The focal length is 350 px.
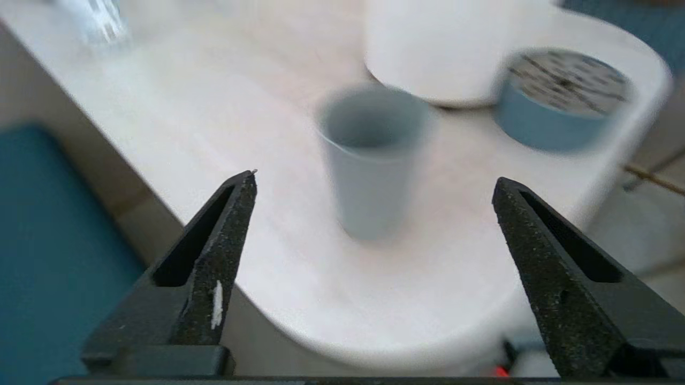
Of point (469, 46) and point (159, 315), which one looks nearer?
point (159, 315)

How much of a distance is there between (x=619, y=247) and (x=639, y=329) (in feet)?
4.571

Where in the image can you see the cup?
[368,160]

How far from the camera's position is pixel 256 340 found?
968 mm

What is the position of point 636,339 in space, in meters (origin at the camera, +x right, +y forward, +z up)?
(0.058, 0.069, -0.028)

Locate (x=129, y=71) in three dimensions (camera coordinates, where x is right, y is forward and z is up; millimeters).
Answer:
(-337, 544, 198)

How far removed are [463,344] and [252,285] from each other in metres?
0.166

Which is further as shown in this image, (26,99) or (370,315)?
(26,99)

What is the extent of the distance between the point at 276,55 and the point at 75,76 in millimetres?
314

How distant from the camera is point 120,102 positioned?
484mm

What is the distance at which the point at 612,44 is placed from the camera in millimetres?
528

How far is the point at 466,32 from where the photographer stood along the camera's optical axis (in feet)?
1.135

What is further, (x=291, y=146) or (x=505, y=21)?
(x=291, y=146)

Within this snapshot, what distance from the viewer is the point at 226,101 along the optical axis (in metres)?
0.475

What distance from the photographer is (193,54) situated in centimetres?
57.2

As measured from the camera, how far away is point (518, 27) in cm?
34.3

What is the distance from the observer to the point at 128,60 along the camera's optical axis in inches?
22.40

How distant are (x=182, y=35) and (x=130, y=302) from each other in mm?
678
